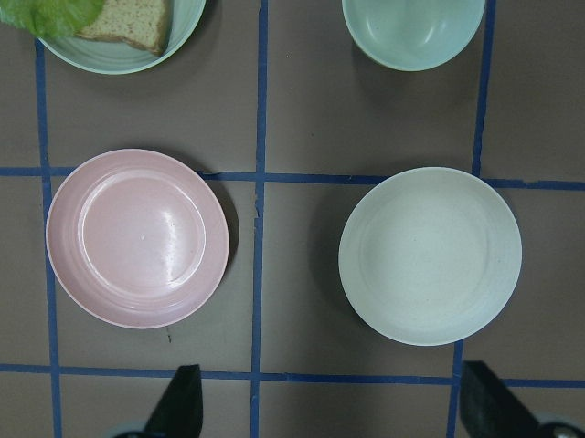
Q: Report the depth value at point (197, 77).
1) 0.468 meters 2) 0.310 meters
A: 1)
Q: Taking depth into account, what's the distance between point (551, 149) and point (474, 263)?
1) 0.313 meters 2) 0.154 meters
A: 2)
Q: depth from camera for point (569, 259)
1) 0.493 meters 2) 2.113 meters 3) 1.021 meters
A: 1)
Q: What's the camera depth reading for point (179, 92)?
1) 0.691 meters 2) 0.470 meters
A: 2)
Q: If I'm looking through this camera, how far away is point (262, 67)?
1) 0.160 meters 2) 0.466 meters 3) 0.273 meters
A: 2)
